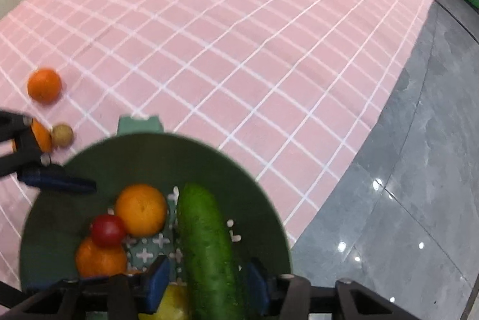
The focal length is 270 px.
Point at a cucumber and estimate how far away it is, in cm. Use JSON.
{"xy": [215, 294], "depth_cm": 16.4}
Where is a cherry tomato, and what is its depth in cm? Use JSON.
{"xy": [107, 229], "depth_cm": 19.7}
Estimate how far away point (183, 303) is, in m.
0.182
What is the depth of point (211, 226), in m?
0.190
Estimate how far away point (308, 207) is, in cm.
24.4
